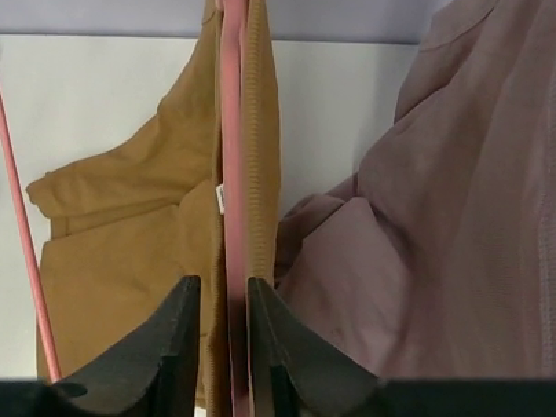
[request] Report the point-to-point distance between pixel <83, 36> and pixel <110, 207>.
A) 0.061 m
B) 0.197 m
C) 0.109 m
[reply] B
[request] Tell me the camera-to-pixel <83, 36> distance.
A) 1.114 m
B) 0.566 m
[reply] B
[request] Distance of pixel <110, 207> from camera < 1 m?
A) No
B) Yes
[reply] B
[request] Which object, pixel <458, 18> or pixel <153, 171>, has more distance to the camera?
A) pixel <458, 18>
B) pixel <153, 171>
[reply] B
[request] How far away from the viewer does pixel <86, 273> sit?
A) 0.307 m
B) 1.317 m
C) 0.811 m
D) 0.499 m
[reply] D
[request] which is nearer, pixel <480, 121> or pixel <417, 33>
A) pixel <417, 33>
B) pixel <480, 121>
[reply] B
